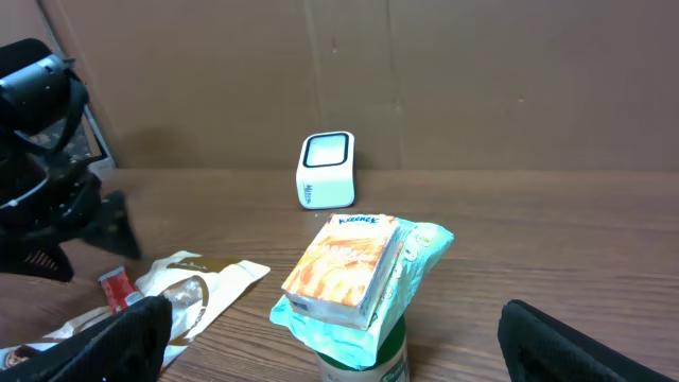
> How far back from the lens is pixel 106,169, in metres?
The depth of pixel 106,169 is 0.966 metres.
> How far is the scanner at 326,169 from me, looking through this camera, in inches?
Seen from the camera, the scanner at 326,169 lies at a depth of 20.9 inches.
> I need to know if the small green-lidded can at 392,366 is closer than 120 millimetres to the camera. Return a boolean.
false
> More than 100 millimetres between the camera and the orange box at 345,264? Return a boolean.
true
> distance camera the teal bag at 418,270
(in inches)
The estimated depth of the teal bag at 418,270 from the camera is 9.4 inches.
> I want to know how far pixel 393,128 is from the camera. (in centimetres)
Measured from the camera, pixel 393,128 is 62.2 centimetres away.
